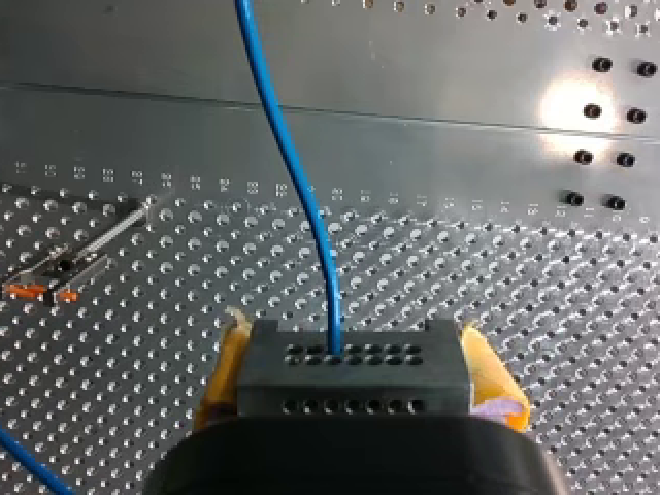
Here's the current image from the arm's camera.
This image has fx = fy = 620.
Q: Let me know the depth of point (543, 413).
A. 29 cm
B. 49 cm
A: B. 49 cm
Q: Quick one: depth of point (102, 281)?
A. 76 cm
B. 46 cm
A: B. 46 cm
Q: In this image, is point (479, 314) over 32 cm away from the camera?
A. No
B. Yes
A: B. Yes
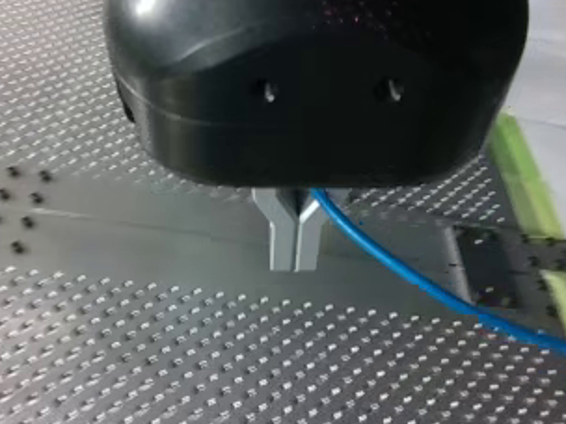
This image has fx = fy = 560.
Q: Let me know the depth of point (341, 305).
A. 402 cm
B. 102 cm
C. 51 cm
D. 203 cm
A: C. 51 cm
Q: Quick one: depth of point (371, 194)?
A. 37 cm
B. 62 cm
A: B. 62 cm
Q: In this image, is point (120, 374) over 70 cm away from the camera?
A. Yes
B. No
A: B. No
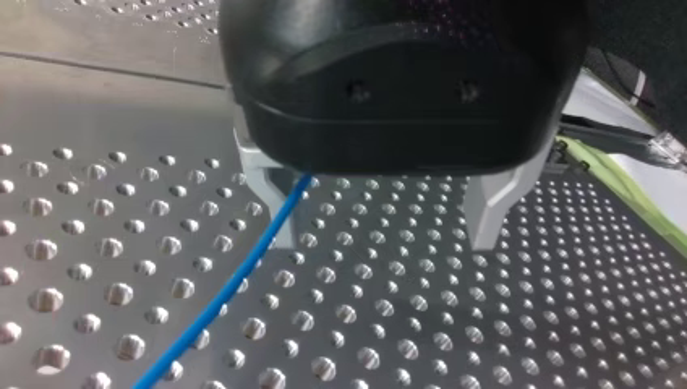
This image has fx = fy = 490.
Q: Let me know the depth of point (136, 115).
A. 23 cm
B. 11 cm
C. 5 cm
A: A. 23 cm
Q: Quick one: depth of point (68, 367)?
A. 26 cm
B. 14 cm
C. 91 cm
D. 48 cm
A: B. 14 cm
Q: In this image, is point (540, 255) over 63 cm away from the camera?
A. No
B. Yes
A: A. No
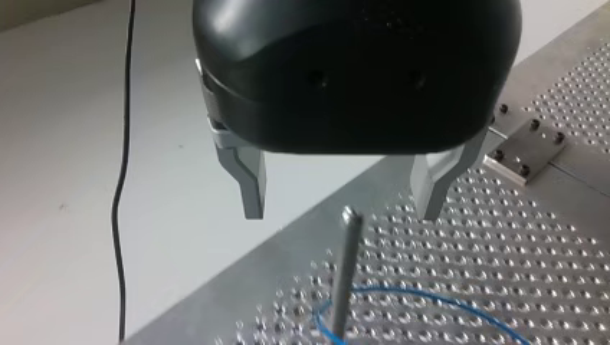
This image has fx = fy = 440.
Q: Let me know the depth of point (42, 164).
A. 67 cm
B. 46 cm
C. 98 cm
A: B. 46 cm
Q: Quick one: depth of point (554, 17)?
A. 38 cm
B. 132 cm
C. 245 cm
D. 71 cm
A: D. 71 cm
Q: In this image, is point (354, 281) over 29 cm away from the camera?
A. Yes
B. No
A: A. Yes
